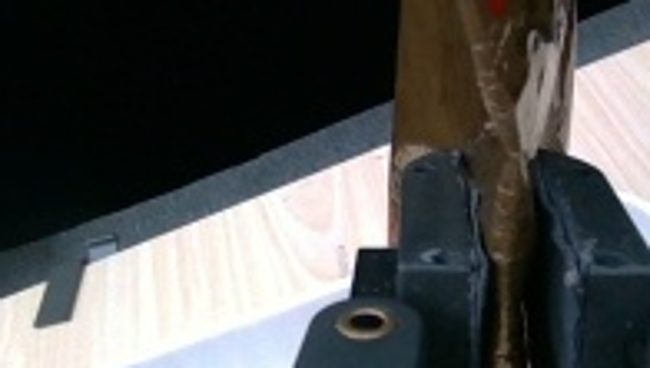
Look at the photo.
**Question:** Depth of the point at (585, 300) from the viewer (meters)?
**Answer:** Somewhere near 0.071 m.

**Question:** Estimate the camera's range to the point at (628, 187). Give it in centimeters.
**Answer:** Depth: 37.0 cm.

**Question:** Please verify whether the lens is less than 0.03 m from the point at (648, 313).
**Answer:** no

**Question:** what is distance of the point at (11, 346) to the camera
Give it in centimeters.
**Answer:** It's about 44.3 cm away.

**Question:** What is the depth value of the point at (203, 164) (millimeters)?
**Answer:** Somewhere near 1175 mm.

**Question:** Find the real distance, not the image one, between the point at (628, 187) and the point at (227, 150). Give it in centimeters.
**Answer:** 85.2 cm

